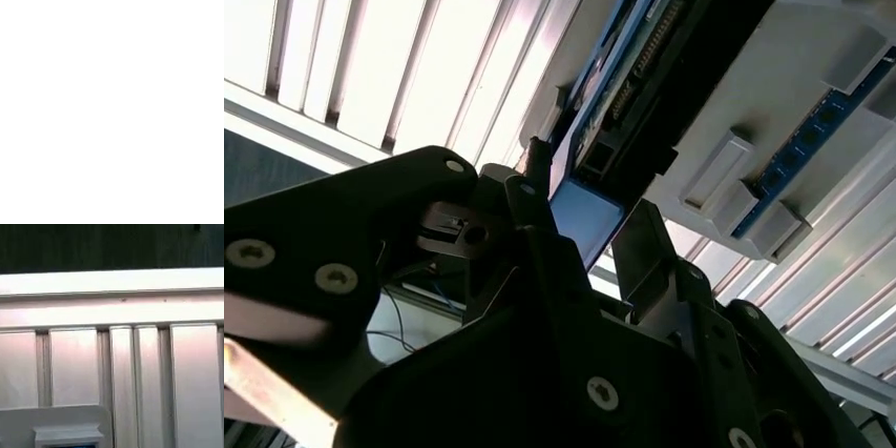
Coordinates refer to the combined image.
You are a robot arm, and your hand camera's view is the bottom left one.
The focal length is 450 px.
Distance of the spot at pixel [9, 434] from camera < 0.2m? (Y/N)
N.
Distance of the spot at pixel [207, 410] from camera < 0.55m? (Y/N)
Y.
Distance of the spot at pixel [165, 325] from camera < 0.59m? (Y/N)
Y.
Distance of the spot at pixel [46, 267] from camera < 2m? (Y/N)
Y.
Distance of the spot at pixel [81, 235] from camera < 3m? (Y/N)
Y.
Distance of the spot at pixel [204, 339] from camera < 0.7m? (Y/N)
Y.
